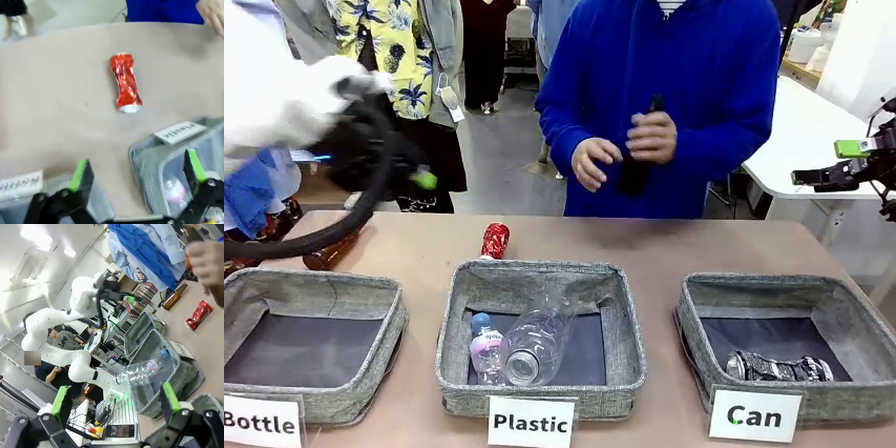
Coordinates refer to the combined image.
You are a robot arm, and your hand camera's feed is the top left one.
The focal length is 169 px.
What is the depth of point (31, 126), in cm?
31.2
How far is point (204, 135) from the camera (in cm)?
32.0
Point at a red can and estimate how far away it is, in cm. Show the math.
Position in the image: (126, 82)
Endpoints: (119, 53), (130, 112)
Apparent size = √((130 - 119)² + (112 - 53)²) = 60 px
Actual size ≈ 13.1 cm
Depth = focal length × actual size / apparent size = 169 × 13.1 / 60 = 36.9 cm
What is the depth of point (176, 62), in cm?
45.8
